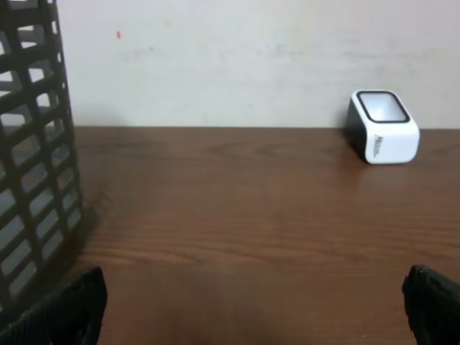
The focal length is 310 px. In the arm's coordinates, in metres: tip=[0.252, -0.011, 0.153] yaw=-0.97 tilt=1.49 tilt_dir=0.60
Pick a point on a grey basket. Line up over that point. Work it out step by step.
Grey basket: pixel (12, 193)
Spot straight below the gripper: below the image
Gap right in the image ≈ -0.161 m
Gap up in the image ≈ 0.108 m
Image right, in the arm's axes = (cos(yaw), sin(yaw)) = (cos(-0.97), sin(-0.97)) = (0.565, -0.825)
Image up, in the arm's axes = (-sin(yaw), cos(yaw)) = (0.825, 0.565)
Move = gap right × image right + gap up × image up = -0.161 × (0.565, -0.825) + 0.108 × (0.825, 0.565) = (-0.002, 0.194) m
Goal = tip + move = (0.252, -0.011) + (-0.002, 0.194) = (0.250, 0.183) m
Distance to move = √((-0.002)² + 0.194²) = 0.194 m
Already lined up (within 0.02 m)? 0.194 ≥ 0.02, so no
